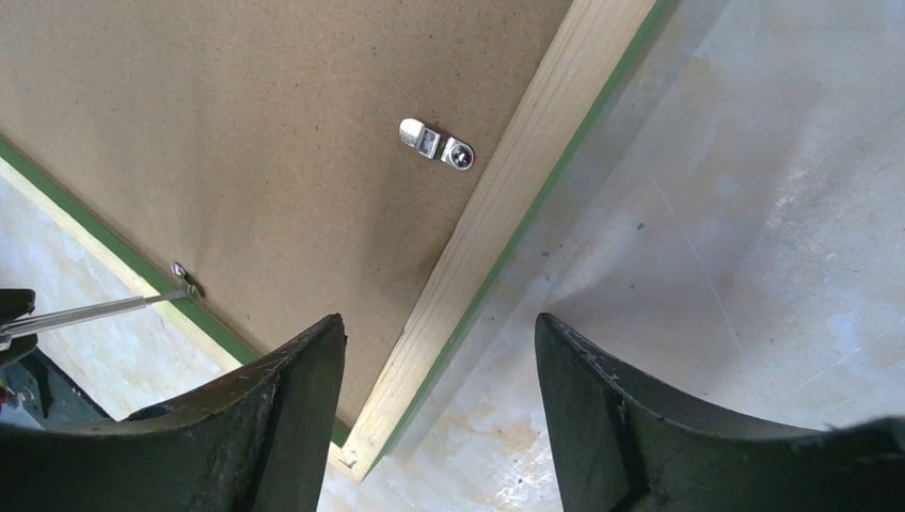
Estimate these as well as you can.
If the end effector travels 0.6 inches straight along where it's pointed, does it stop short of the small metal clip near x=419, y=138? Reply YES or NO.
YES
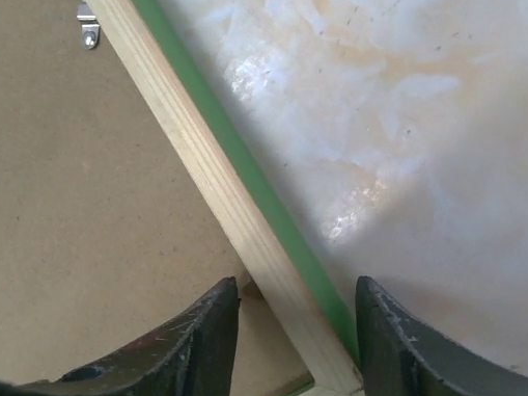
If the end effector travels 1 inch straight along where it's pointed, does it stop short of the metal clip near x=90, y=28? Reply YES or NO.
YES
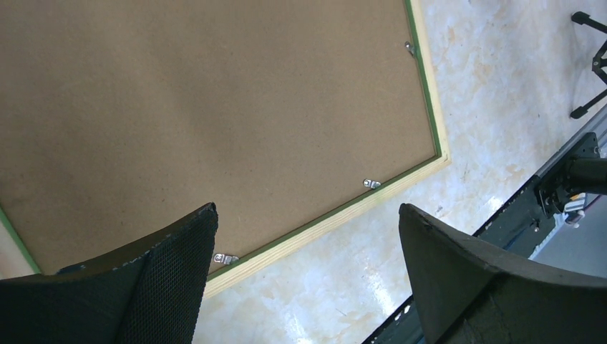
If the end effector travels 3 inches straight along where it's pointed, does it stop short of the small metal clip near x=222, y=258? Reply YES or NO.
NO
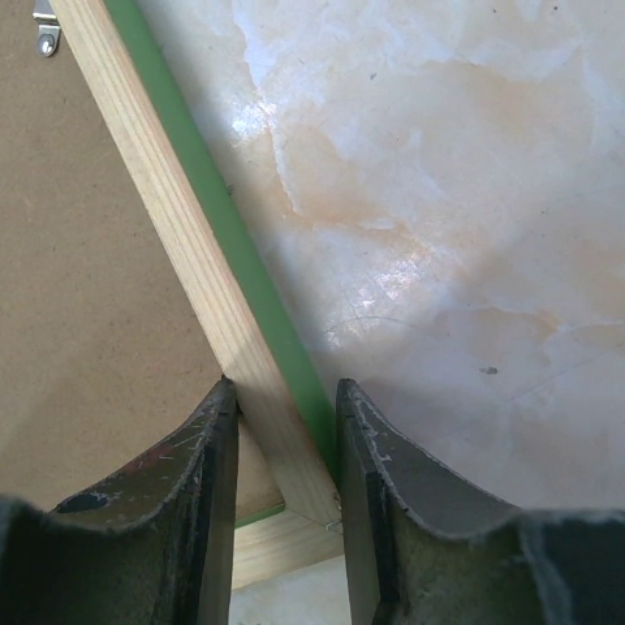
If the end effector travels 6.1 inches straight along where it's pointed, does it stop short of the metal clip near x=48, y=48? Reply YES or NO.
NO
